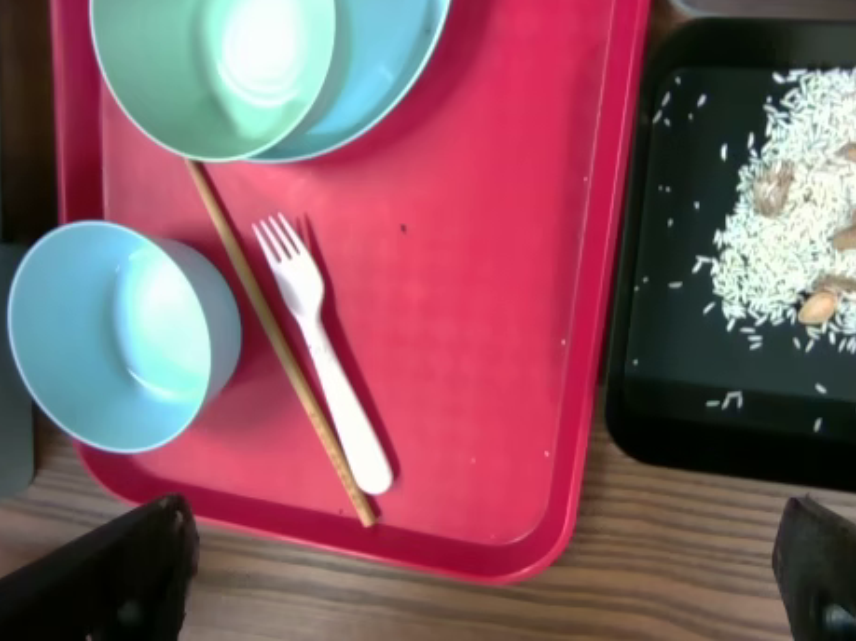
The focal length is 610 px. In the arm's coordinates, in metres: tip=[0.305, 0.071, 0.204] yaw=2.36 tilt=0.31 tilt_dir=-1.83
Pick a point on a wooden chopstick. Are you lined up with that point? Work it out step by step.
Wooden chopstick: pixel (323, 427)
Spot straight below the gripper: (555, 308)
Offset right in the image ≈ -0.125 m
Offset up in the image ≈ -0.069 m
Image right, in the arm's axes = (cos(yaw), sin(yaw)) = (cos(2.36), sin(2.36)) = (-0.710, 0.704)
Image up, in the arm's axes = (-sin(yaw), cos(yaw)) = (-0.704, -0.710)
Move = offset right × image right + offset up × image up = -0.125 × (-0.710, 0.704) + (-0.069) × (-0.704, -0.710) = (0.137, -0.039) m
Target = tip + move = (0.305, 0.071) + (0.137, -0.039) = (0.442, 0.032) m
Length of the move = √(0.137² + (-0.039)²) = 0.142 m
Lined up (within 0.02 m)? 0.142 ≥ 0.02, so no
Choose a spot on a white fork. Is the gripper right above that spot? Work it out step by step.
White fork: pixel (289, 258)
Spot straight below the gripper: (555, 308)
Offset right in the image ≈ -0.140 m
Offset up in the image ≈ 0.023 m
Image right, in the arm's axes = (cos(yaw), sin(yaw)) = (cos(2.36), sin(2.36)) = (-0.710, 0.704)
Image up, in the arm's axes = (-sin(yaw), cos(yaw)) = (-0.704, -0.710)
Move = offset right × image right + offset up × image up = -0.140 × (-0.710, 0.704) + 0.023 × (-0.704, -0.710) = (0.083, -0.115) m
Target = tip + move = (0.305, 0.071) + (0.083, -0.115) = (0.388, -0.044) m
Length of the move = √(0.083² + (-0.115)²) = 0.142 m
Lined up (within 0.02 m)? 0.142 ≥ 0.02, so no
